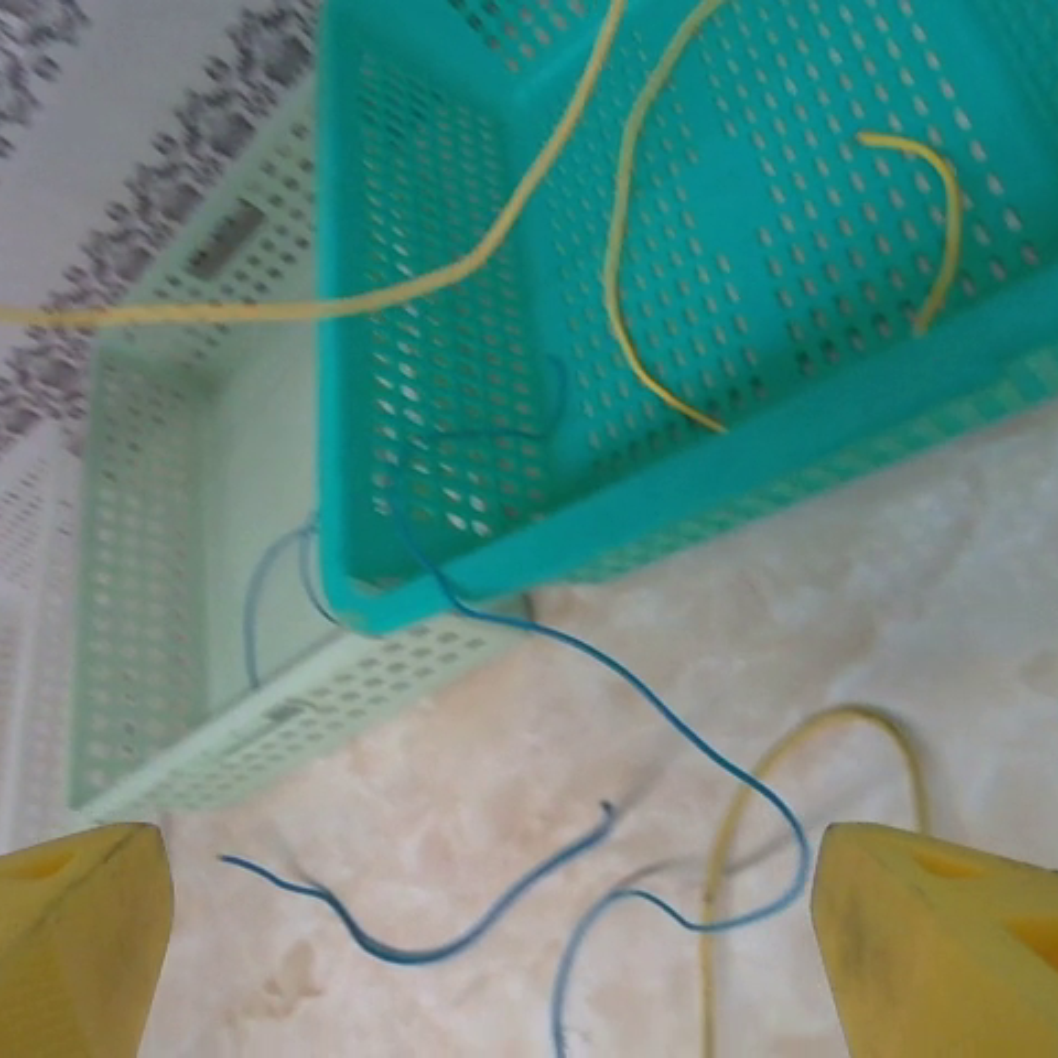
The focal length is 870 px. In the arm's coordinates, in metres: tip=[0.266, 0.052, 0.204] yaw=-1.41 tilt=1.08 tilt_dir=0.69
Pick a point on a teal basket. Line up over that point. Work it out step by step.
Teal basket: pixel (783, 254)
Where the gripper would land: (1003, 888)
Gap right in the picture: about -0.023 m
Gap up in the picture: about 0.218 m
Picture right, in the arm's axes = (cos(yaw), sin(yaw)) = (cos(-1.41), sin(-1.41)) = (0.160, -0.987)
Picture up, in the arm's axes = (-sin(yaw), cos(yaw)) = (0.987, 0.160)
Move = gap right * picture right + gap up * picture up = -0.023 * (0.160, -0.987) + 0.218 * (0.987, 0.160) = (0.211, 0.058) m
Goal = tip + move = (0.266, 0.052) + (0.211, 0.058) = (0.477, 0.110) m
Length of the move = sqrt(0.211^2 + 0.058^2) = 0.219 m
Already lined up (within 0.02 m)? 0.219 >= 0.02, so no
